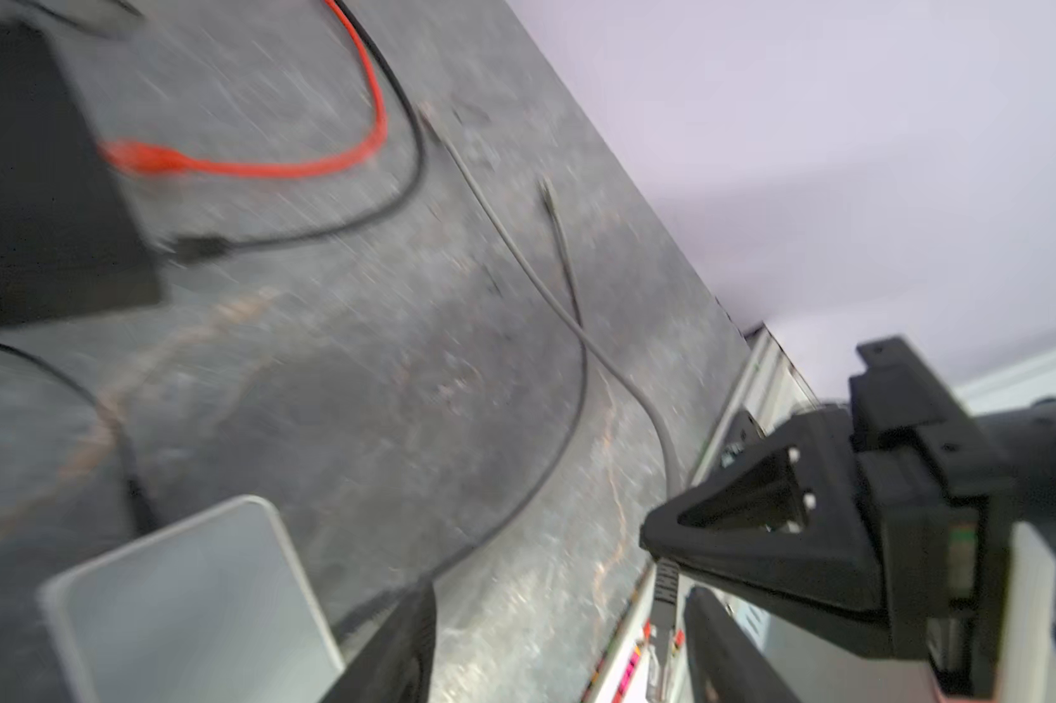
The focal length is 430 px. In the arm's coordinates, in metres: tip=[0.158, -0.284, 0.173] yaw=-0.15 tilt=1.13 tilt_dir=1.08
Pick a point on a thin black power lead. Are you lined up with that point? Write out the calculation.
Thin black power lead: at (139, 504)
Spot straight below the gripper: (347, 642)
Offset right in the image ~ -0.097 m
Offset up in the image ~ 0.048 m
Image right, in the arm's axes = (cos(yaw), sin(yaw)) = (cos(-0.15), sin(-0.15)) = (0.989, -0.149)
Image up, in the arm's axes = (-sin(yaw), cos(yaw)) = (0.149, 0.989)
Move = offset right * image right + offset up * image up = -0.097 * (0.989, -0.149) + 0.048 * (0.149, 0.989) = (-0.089, 0.062) m
Goal = tip + move = (0.158, -0.284) + (-0.089, 0.062) = (0.069, -0.222) m
Distance to move = sqrt((-0.089)**2 + 0.062**2) = 0.108 m
Lined up (within 0.02 m)? 0.108 >= 0.02, so no
